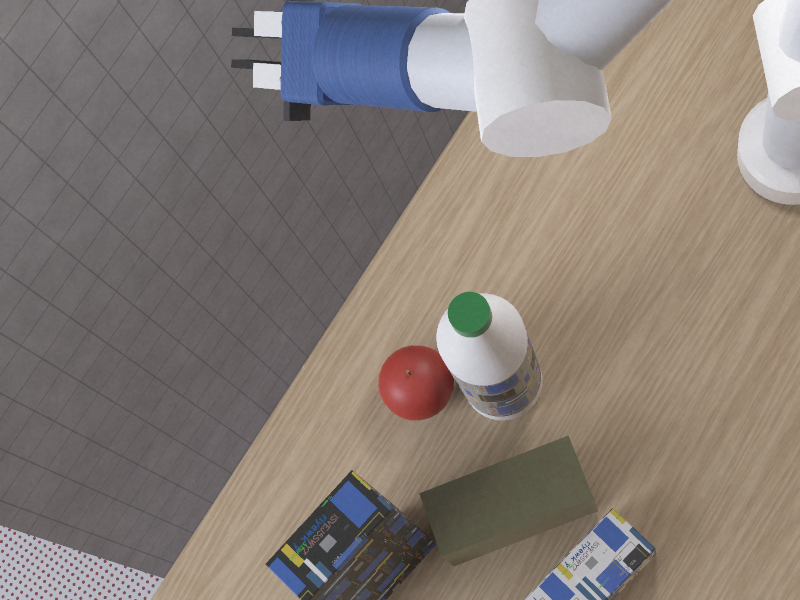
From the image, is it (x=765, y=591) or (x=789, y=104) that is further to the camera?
(x=765, y=591)

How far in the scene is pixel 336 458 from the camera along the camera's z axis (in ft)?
3.957

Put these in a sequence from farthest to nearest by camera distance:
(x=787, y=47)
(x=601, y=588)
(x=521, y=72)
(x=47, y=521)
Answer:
(x=47, y=521)
(x=601, y=588)
(x=787, y=47)
(x=521, y=72)

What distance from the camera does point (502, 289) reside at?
1.222 m

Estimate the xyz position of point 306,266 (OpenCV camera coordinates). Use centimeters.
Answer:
(-12.8, -4.6, 197.3)

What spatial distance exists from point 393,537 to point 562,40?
446 millimetres

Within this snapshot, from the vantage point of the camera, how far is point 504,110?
0.734 m

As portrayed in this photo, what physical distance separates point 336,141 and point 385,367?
0.733m

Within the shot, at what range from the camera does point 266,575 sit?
46.77 inches

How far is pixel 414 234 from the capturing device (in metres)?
1.252

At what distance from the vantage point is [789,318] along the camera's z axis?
1170 mm

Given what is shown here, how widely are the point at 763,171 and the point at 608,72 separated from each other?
17.3cm

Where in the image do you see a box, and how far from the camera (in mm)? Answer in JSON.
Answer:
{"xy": [351, 547], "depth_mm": 990}

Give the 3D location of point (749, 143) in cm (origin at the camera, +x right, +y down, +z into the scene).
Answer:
(28.7, -12.9, 118.3)

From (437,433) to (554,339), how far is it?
125mm

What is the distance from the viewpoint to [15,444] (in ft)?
5.025

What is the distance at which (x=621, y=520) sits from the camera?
3.644ft

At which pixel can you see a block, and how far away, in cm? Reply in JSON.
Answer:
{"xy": [508, 502], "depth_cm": 110.6}

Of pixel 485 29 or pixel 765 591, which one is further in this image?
pixel 765 591
